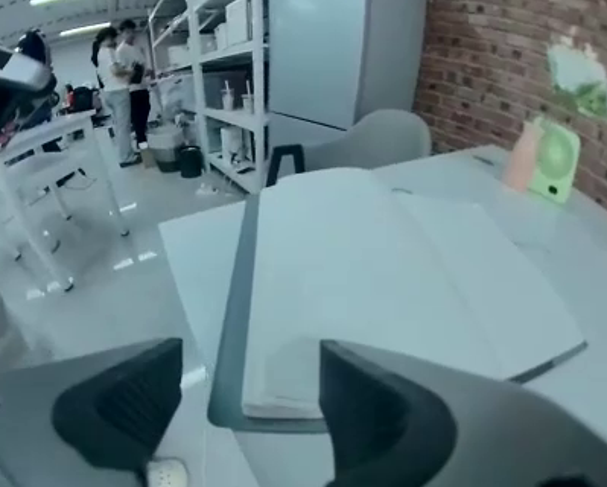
distance camera to point column 148, row 321 ... 87.5 cm
Distance (point column 213, row 306, the notebook at column 403, row 276) ... 12.4 cm
